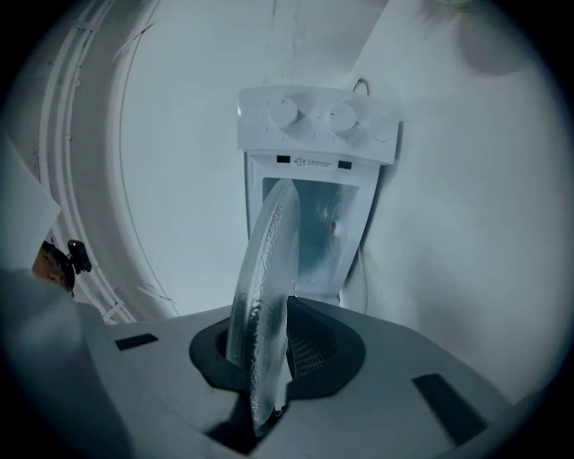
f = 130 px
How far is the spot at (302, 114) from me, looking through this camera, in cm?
Roughly 14.3 centimeters.
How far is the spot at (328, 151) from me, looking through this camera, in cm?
Roughly 16.5 centimeters.
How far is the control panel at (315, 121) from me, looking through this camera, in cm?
Roughly 14.6 centimeters.
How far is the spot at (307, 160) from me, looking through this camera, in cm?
Roughly 19.5 centimeters.
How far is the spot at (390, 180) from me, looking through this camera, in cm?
Roughly 18.6 centimeters.
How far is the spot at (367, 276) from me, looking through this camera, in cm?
Roughly 23.8 centimeters.
